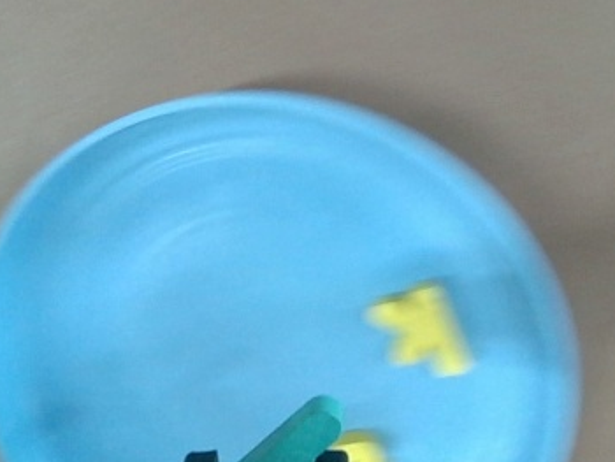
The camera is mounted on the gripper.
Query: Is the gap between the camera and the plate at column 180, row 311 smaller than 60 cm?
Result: Yes.
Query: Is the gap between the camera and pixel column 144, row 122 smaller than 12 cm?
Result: No.
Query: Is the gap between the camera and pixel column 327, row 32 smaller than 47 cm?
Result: Yes.
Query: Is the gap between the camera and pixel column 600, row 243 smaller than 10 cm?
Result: No.
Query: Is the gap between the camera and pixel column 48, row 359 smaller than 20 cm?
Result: No.
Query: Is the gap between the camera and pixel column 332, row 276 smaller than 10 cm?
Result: No.
